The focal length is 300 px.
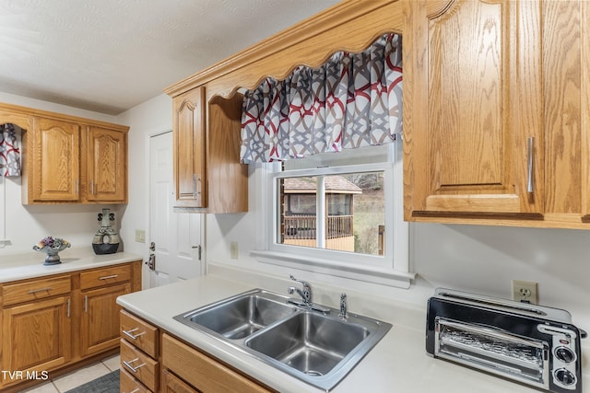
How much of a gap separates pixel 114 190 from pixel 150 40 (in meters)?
1.81

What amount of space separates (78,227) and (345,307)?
2967 millimetres

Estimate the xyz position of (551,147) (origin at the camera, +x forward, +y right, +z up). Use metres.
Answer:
(0.76, 0.65, 0.12)

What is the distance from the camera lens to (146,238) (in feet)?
9.29

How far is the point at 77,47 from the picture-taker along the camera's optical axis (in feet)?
5.99

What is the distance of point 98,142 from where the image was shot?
9.45ft

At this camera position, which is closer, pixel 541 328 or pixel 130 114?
pixel 541 328

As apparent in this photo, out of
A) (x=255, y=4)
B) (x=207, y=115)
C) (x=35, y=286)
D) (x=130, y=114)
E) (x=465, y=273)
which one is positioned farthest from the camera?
(x=130, y=114)

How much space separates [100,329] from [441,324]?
9.19ft

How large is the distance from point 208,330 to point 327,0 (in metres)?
1.61

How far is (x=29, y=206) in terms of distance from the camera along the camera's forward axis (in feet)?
8.95

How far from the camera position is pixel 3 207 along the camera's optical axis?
2.57m

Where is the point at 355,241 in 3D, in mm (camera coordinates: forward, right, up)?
(1652, 335, -251)

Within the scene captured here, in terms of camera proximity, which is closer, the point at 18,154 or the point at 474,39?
the point at 474,39

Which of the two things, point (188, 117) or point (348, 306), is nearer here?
point (348, 306)

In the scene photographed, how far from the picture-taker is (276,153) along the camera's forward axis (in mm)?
1729

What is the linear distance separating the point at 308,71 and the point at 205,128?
0.69m

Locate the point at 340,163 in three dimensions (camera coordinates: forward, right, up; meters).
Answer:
(1.68, 0.26, 0.19)

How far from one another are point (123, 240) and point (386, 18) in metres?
3.21

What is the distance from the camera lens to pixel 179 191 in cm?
194

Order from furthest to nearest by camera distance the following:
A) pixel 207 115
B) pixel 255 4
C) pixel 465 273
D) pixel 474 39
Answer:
pixel 207 115 > pixel 255 4 > pixel 465 273 > pixel 474 39

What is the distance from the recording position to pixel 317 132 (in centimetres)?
151

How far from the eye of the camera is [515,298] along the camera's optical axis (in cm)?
109
